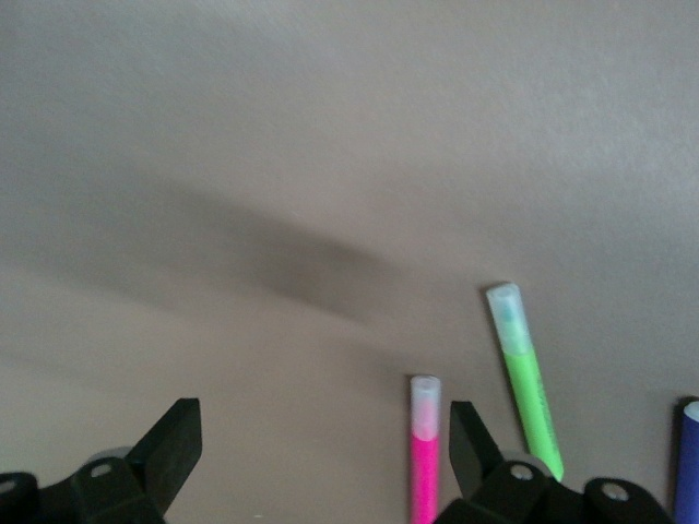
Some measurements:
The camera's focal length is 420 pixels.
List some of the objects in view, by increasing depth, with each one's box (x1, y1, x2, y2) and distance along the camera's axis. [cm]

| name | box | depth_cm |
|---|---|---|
| green marker | [486, 283, 564, 480] | 21.0 |
| pink marker | [411, 376, 441, 524] | 23.8 |

